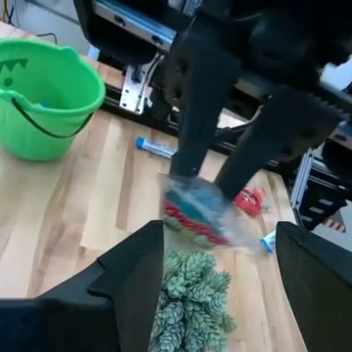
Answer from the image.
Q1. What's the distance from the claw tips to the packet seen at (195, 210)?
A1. 20mm.

